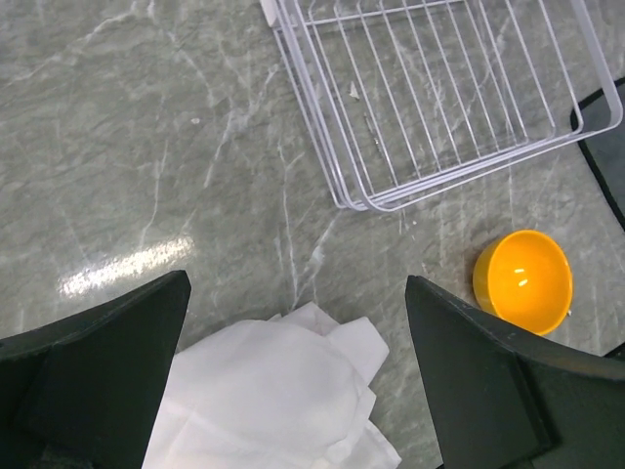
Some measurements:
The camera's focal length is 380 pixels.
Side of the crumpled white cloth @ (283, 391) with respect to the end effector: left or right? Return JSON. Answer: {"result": "left"}
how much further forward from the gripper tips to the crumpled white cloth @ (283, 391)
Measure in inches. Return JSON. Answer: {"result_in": 0.9}
